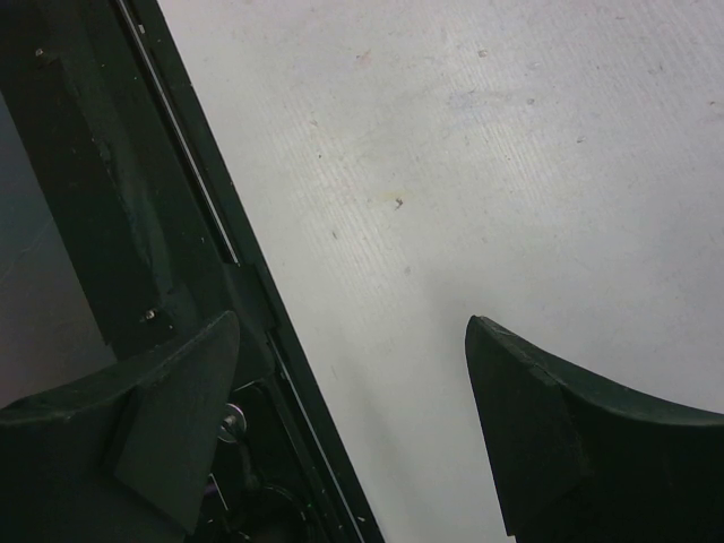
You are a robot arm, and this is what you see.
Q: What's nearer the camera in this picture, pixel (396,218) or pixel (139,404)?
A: Pixel (139,404).
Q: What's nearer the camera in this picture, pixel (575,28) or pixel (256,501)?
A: Pixel (575,28).
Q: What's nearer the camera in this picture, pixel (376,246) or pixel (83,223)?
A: Pixel (376,246).
